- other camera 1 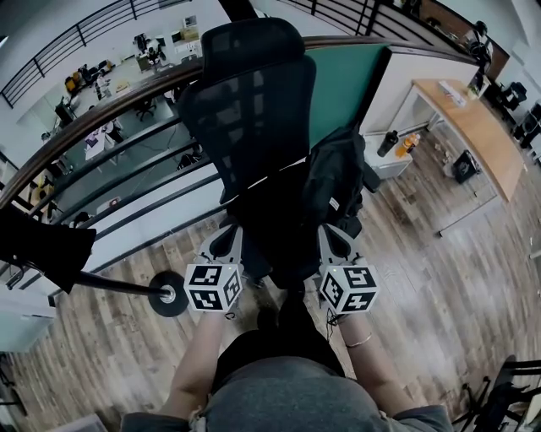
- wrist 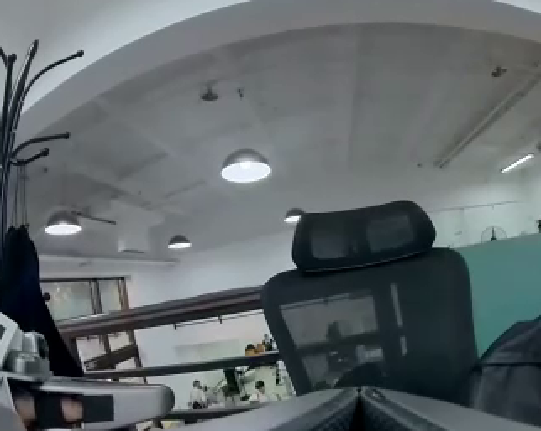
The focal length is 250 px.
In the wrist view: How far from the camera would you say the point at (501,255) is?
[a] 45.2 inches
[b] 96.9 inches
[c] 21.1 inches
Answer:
c
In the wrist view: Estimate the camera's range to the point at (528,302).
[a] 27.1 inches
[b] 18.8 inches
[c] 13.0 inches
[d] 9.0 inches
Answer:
b
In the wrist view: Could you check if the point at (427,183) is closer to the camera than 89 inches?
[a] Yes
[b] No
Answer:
b
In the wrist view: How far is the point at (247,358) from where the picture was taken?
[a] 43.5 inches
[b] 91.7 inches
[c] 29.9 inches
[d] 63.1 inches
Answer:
c
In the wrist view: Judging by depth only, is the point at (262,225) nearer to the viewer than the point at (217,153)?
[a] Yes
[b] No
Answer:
b
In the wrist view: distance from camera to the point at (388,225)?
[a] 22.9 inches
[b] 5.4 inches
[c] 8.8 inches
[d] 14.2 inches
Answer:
a
